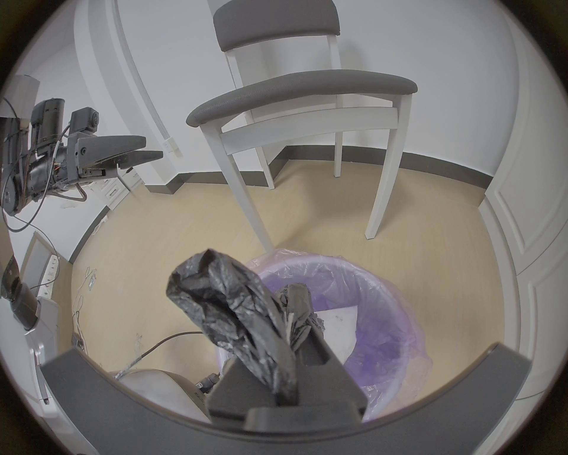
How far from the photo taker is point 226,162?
0.254 metres

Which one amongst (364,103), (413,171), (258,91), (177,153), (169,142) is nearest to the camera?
(258,91)

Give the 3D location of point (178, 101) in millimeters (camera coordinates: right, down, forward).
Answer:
(-511, -611, 514)

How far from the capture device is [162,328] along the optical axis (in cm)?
40.2

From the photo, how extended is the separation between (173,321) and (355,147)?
3.599 ft

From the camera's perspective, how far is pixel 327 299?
0.216 metres

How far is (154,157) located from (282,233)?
0.447 metres

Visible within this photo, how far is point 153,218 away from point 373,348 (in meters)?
1.269

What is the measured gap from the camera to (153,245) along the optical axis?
0.688m

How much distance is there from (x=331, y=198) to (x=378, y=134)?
41.7cm

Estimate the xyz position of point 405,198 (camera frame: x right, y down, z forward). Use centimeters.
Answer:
(51.4, -12.7, 53.5)

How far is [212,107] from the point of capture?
16.4 cm

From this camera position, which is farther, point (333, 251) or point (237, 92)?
point (333, 251)

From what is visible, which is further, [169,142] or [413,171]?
[169,142]

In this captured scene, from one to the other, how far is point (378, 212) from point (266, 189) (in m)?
0.533

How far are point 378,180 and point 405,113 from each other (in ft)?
1.681

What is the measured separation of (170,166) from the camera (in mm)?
926

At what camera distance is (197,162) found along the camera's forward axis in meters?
0.829

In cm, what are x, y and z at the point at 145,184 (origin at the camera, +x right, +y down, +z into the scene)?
(-130.9, -40.9, 111.5)

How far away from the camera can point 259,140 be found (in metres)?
0.227

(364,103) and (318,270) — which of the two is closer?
(318,270)

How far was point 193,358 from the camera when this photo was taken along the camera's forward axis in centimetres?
33.1

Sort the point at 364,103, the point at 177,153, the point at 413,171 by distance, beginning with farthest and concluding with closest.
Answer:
the point at 177,153 → the point at 413,171 → the point at 364,103
